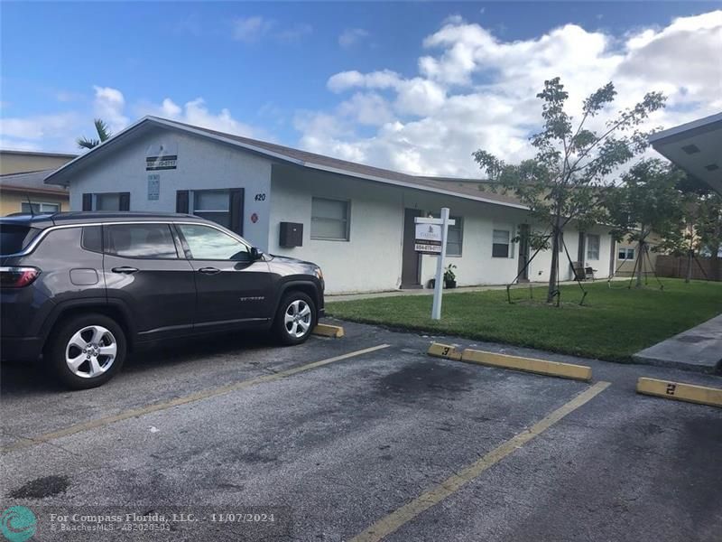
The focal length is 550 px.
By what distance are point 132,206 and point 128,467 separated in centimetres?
1218

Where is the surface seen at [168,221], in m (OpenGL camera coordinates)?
(-2.24, 0.57, -6.36)

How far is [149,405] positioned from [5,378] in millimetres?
1869

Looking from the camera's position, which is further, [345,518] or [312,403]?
[312,403]

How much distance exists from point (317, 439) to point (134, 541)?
1665 millimetres

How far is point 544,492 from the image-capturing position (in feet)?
11.5

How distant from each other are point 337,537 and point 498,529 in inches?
35.4

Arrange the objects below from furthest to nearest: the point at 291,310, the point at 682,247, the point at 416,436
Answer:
the point at 682,247
the point at 291,310
the point at 416,436

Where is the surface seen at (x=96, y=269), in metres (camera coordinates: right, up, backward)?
(-2.63, 0.01, -5.44)

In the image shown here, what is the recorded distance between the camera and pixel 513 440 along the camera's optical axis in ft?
14.4

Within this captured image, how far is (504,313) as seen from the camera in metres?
10.9

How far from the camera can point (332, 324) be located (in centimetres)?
940

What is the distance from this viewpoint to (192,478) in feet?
11.8

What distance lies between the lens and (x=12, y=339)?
486cm

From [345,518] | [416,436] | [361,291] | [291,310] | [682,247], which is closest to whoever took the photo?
[345,518]

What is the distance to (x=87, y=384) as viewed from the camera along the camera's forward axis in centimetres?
536

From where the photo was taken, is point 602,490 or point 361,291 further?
point 361,291

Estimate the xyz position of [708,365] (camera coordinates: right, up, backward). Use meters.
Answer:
(4.25, -1.15, -6.70)

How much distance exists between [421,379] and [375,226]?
867cm

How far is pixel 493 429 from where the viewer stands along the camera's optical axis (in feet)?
15.1

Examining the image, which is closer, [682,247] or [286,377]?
[286,377]

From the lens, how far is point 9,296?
16.0 feet

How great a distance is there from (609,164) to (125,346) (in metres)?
10.6
